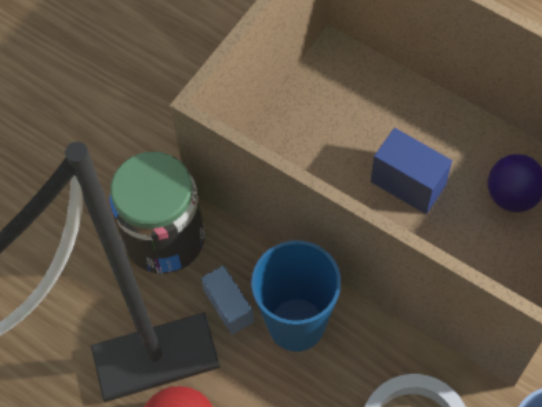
Q: Is the jar at pixel (157, 211) at less than 2000mm from the camera?
a. Yes
b. No
A: a
Q: what depth is the point at (386, 131) at
a. 1153mm
b. 1822mm
c. 2878mm
A: a
Q: From this vantage point, how far off is the point at (162, 392)?
a. 3540mm
b. 990mm
c. 1872mm
d. 524mm
A: b
Q: Estimate the camera's range to the cup at pixel (295, 293).
a. 612mm
b. 1064mm
A: b
Q: Depth to the point at (426, 22), please.
a. 2056mm
b. 1096mm
A: b
Q: Roughly how far is the jar at pixel (157, 211) from the ball at pixel (516, 182) in the actual scene?
a. 121mm
b. 349mm
c. 591mm
d. 205mm
A: b
